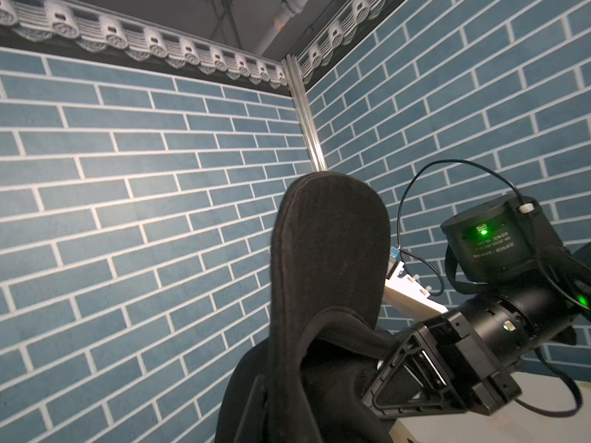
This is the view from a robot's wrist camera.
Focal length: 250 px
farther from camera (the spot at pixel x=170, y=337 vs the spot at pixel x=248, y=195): spot at pixel x=248, y=195
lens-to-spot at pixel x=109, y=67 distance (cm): 45.9
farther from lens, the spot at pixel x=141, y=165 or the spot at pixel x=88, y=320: spot at pixel x=141, y=165
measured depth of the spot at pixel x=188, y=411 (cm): 42.4
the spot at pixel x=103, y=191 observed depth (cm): 40.6
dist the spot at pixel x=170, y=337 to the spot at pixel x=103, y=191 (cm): 27.0
